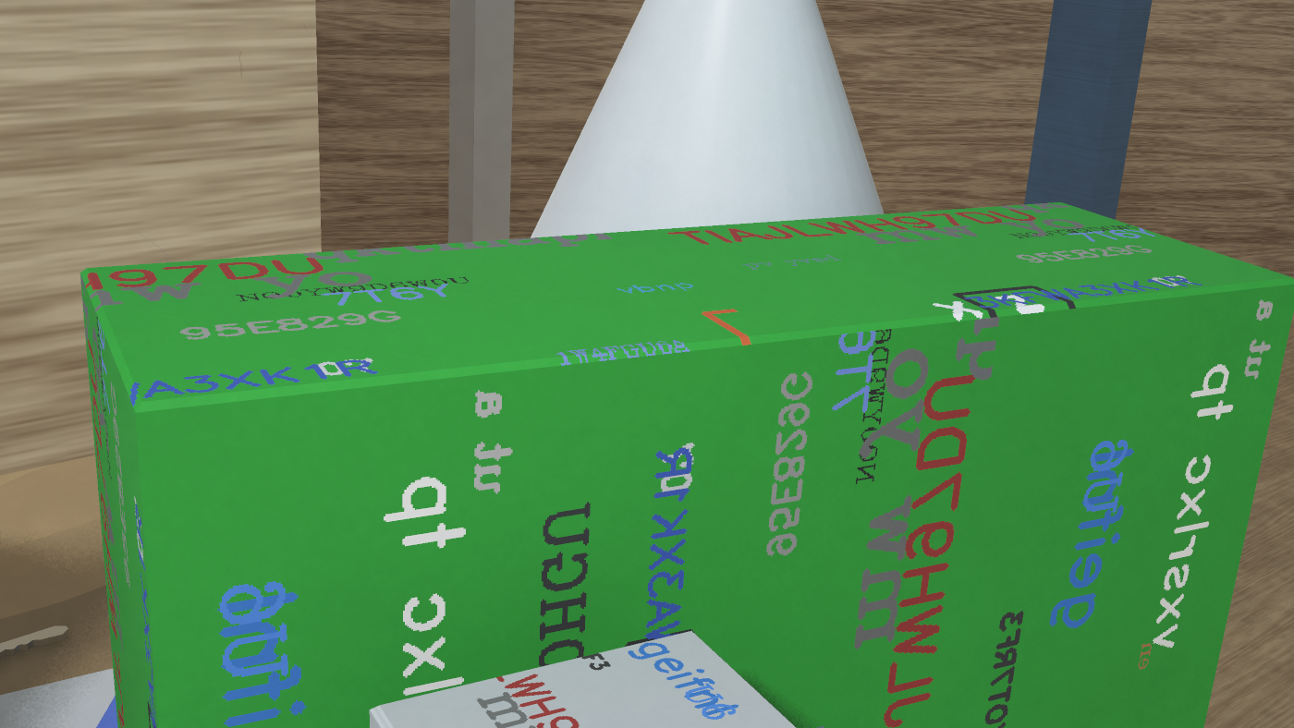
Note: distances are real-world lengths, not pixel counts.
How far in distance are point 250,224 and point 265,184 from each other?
24mm

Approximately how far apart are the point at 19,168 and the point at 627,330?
623 mm

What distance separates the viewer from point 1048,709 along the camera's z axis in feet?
0.729

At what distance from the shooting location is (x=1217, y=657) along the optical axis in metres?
0.238

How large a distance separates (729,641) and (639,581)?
18mm

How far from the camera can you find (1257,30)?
334.7 centimetres

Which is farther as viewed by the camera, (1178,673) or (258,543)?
(1178,673)

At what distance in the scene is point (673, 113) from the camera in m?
0.257

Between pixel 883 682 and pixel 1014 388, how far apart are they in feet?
0.153

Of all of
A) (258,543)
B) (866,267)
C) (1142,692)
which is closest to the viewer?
(258,543)

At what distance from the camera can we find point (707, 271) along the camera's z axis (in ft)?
0.662

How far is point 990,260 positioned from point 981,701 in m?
0.068

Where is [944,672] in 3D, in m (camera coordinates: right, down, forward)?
(0.044, 0.046, 0.209)

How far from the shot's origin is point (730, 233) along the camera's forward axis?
0.224 m

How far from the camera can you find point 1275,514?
2.206 m

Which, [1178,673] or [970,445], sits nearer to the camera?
[970,445]

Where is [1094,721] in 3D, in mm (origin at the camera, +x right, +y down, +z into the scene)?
(73, 58, 229)

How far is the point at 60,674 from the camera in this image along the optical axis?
461mm

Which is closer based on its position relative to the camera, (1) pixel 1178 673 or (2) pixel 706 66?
(1) pixel 1178 673

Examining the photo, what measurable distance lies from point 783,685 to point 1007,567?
3.9 cm

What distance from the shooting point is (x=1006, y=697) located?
217 millimetres

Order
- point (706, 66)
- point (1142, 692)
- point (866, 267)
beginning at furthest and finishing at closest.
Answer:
point (706, 66) → point (1142, 692) → point (866, 267)

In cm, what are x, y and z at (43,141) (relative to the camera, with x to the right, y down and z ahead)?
(-30.4, -11.2, 70.9)
